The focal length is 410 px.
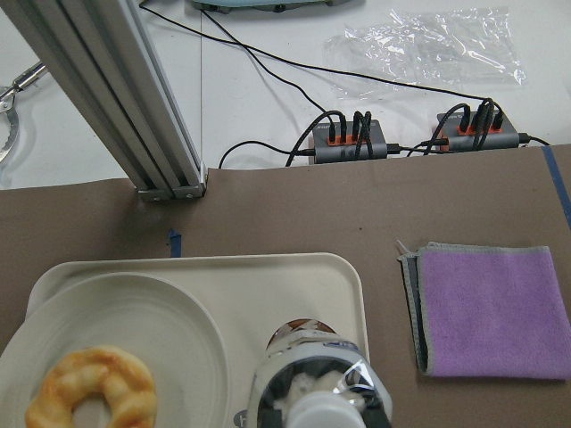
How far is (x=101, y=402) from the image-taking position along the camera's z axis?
342mm

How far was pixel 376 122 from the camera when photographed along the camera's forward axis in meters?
0.572

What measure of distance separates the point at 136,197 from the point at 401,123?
37.4cm

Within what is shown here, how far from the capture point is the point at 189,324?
0.366 metres

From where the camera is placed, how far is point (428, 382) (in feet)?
1.172

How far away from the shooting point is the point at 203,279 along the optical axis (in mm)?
393

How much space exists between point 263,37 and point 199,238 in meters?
0.397

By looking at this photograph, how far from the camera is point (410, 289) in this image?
38.6cm

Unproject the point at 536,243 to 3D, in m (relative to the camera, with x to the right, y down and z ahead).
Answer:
(0.246, 0.031, 0.405)

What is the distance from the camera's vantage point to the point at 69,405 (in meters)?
0.331

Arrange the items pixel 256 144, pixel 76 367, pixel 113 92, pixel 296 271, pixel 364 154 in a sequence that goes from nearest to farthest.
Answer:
pixel 113 92 → pixel 76 367 → pixel 296 271 → pixel 364 154 → pixel 256 144

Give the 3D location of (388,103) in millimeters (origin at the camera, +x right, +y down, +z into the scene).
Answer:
(149, -159, 603)

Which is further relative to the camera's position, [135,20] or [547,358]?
[547,358]

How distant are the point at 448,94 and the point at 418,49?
0.093 meters

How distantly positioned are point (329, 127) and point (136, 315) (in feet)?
1.065

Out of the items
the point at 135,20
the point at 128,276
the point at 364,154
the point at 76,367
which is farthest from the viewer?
the point at 364,154

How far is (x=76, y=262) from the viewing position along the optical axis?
395 millimetres

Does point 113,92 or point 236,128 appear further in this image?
point 236,128

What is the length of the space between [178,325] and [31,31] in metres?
0.250

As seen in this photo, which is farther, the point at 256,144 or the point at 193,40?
the point at 193,40

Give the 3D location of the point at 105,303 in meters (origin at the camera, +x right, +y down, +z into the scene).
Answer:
(-0.164, 0.083, 0.374)

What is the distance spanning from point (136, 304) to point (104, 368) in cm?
6.1

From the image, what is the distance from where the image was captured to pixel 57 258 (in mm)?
407
